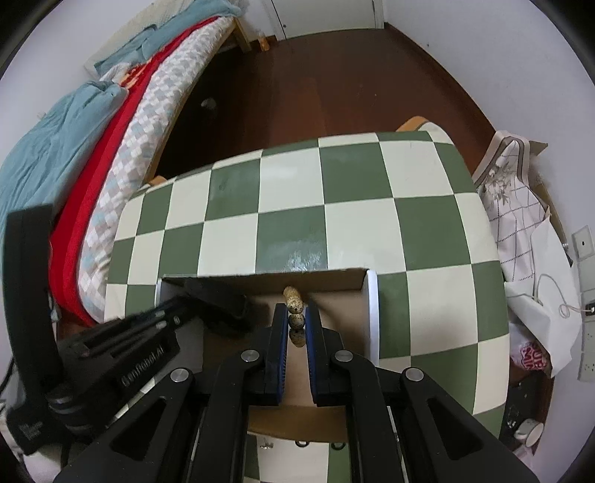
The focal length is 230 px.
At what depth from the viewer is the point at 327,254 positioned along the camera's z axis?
8.94 inches

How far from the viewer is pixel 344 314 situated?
0.204 m

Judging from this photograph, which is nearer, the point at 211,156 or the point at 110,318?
the point at 110,318

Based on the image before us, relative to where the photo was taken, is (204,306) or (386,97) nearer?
(204,306)

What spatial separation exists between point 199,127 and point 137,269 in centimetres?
112.1

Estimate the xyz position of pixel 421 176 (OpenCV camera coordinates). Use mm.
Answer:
(144, -88, 225)

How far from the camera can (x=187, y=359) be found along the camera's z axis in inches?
7.93

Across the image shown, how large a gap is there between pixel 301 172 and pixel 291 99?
98.9 centimetres

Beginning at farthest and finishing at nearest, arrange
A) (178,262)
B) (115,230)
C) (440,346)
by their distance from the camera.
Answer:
(115,230) → (178,262) → (440,346)

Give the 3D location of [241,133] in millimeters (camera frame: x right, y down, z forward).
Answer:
(-261, -567, 967)

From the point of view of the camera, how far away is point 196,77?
0.639m

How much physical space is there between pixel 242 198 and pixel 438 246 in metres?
0.231

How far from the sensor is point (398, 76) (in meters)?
0.893

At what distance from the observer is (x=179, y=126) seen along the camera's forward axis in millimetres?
1143

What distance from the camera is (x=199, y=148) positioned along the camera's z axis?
1014 mm

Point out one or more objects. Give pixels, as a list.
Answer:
- bed (93, 141)

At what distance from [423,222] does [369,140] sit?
12.4 cm

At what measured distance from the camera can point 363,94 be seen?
2.909 ft
